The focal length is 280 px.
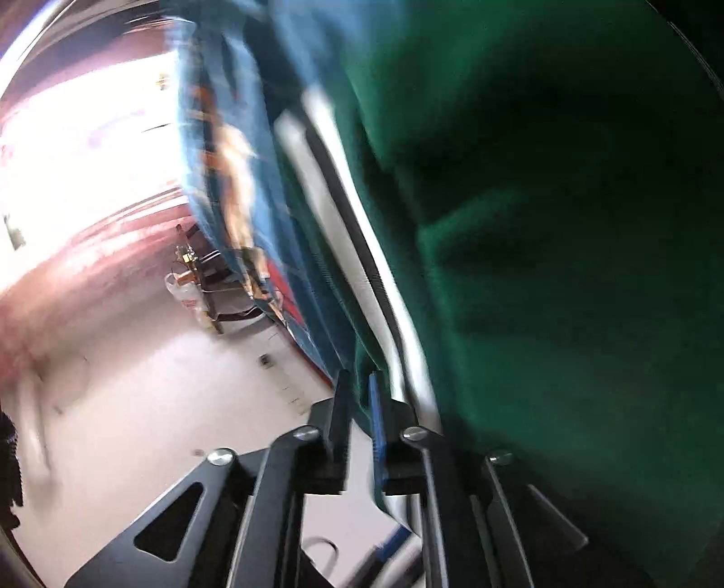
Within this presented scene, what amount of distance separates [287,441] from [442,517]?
0.161ft

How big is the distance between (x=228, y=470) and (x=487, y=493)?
0.07m

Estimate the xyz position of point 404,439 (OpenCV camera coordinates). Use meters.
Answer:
(0.011, 0.042, 0.080)

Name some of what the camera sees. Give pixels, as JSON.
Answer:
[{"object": "white wall", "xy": [136, 385]}]

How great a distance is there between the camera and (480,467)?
0.221 feet

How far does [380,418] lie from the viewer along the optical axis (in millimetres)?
94

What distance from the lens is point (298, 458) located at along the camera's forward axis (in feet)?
0.23

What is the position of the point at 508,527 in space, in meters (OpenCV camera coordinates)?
(0.031, 0.049, 0.041)

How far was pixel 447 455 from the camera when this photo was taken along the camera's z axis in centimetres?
7.0

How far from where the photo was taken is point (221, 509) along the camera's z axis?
47mm

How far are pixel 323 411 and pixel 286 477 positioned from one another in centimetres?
4.5

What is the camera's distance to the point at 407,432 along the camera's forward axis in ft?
0.27

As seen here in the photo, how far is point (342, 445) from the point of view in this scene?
0.268 feet

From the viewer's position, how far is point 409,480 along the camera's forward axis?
6.9cm
